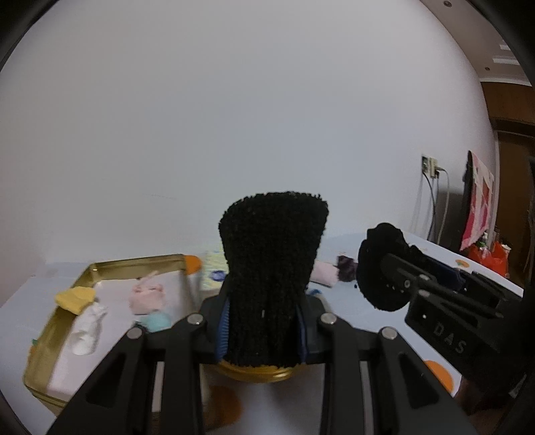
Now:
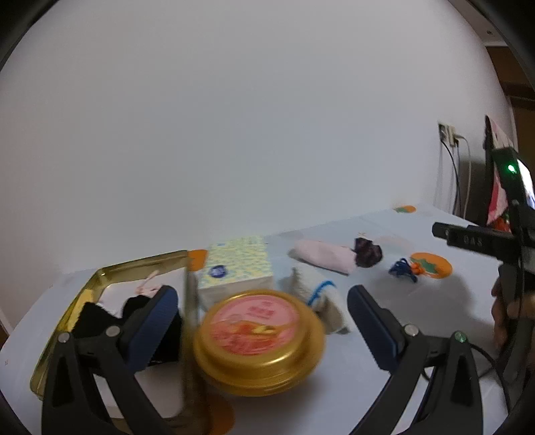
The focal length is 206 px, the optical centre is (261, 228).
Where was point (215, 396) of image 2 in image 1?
[222, 388]
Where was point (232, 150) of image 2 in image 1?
[231, 164]
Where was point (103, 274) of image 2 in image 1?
[94, 270]
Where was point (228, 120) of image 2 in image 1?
[231, 135]
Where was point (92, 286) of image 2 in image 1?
[83, 281]
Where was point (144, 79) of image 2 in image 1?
[158, 81]
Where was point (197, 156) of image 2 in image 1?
[198, 165]
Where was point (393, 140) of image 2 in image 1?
[378, 168]
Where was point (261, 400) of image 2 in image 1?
[265, 389]
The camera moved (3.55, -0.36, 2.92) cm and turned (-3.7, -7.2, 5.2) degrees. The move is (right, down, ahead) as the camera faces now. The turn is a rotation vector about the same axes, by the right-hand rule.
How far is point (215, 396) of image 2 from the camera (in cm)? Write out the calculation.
Same point in image 1: (222, 388)
Lens distortion: too large to triangulate
Estimated depth: about 13.2 cm
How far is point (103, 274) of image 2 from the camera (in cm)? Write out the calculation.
Same point in image 1: (94, 270)
Lens distortion: too large to triangulate
Estimated depth: about 29.8 cm
